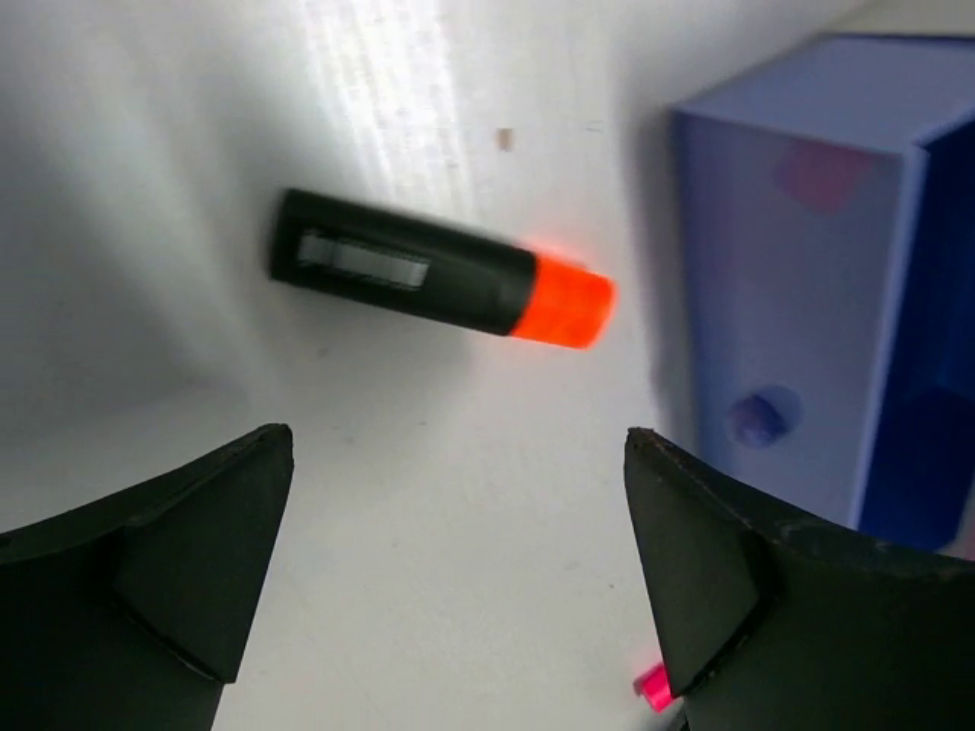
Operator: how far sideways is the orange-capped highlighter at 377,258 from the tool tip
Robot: left 2.1 centimeters
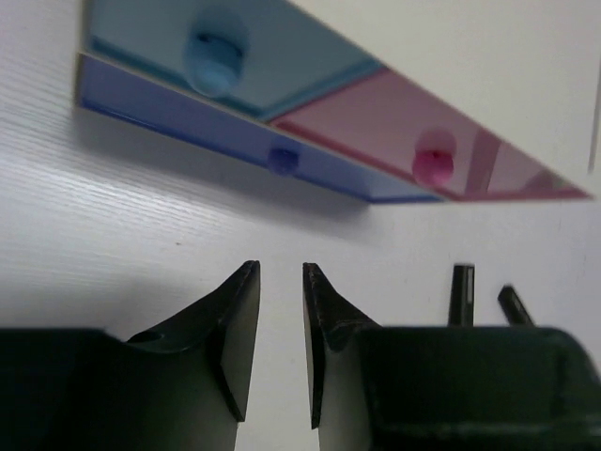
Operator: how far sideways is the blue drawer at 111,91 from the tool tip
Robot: left 7.9 centimeters
